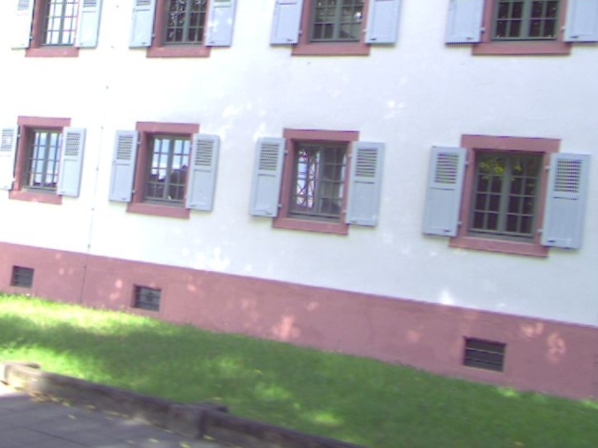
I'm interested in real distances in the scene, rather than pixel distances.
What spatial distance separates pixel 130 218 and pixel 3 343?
8643mm

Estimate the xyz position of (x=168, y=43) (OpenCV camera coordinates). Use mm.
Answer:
(-2575, -3420, 17053)

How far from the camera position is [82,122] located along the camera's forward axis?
1742cm

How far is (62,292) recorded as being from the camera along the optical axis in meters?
17.2

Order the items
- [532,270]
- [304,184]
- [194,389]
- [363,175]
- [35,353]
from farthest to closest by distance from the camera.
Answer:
[304,184] → [363,175] → [532,270] → [35,353] → [194,389]

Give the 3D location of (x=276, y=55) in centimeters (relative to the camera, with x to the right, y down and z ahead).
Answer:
(-46, -293, 1599)

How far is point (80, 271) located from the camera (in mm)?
17129

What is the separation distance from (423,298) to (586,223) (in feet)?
8.61

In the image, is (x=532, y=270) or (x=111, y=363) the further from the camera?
(x=532, y=270)

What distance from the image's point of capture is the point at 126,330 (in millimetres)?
11241

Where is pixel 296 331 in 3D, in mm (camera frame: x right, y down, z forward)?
(-79, 1804, 15418)

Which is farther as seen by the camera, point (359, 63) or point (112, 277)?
point (112, 277)

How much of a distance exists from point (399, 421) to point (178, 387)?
192 cm

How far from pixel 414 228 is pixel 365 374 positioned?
4916 mm

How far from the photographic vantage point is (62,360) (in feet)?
25.5

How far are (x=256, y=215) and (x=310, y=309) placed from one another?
195cm

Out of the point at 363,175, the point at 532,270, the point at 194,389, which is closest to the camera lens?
the point at 194,389

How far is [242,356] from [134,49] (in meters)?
8.66

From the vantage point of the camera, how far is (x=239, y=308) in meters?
15.8

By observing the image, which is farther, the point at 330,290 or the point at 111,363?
the point at 330,290

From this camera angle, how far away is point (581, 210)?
1403 centimetres

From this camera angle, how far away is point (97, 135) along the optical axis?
56.7ft

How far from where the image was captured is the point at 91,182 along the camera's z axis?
17.2 metres
